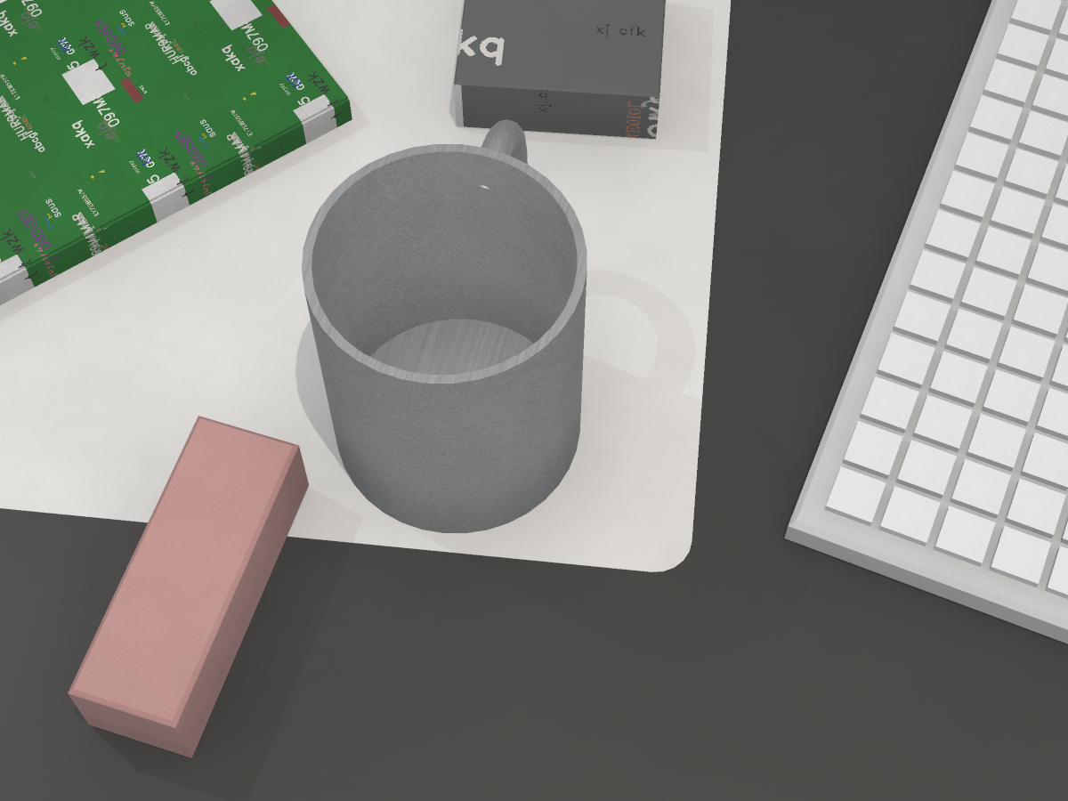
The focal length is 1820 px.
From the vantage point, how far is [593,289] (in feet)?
2.193

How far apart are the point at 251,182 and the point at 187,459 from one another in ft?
0.456

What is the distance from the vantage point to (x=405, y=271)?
24.51 inches

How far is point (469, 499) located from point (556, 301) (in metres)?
0.073

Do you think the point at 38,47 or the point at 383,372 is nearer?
the point at 383,372

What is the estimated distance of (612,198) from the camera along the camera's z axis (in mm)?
688

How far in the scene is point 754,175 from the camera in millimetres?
693

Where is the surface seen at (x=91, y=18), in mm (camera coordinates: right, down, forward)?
(-174, -150, 714)

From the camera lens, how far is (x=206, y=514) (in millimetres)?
589

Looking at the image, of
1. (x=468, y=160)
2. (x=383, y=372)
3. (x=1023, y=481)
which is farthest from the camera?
(x=1023, y=481)

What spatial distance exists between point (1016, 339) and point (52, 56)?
38.0 centimetres

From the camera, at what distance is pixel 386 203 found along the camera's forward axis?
1.916ft

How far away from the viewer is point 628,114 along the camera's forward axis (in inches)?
27.09

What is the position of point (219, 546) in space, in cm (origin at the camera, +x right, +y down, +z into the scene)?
(-10.1, 4.7, 58.3)

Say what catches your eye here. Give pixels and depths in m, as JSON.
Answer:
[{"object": "block", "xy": [191, 587], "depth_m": 0.576}]

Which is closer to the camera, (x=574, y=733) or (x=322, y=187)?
(x=574, y=733)

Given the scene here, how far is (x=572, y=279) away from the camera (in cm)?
57.5

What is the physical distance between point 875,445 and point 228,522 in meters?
0.219
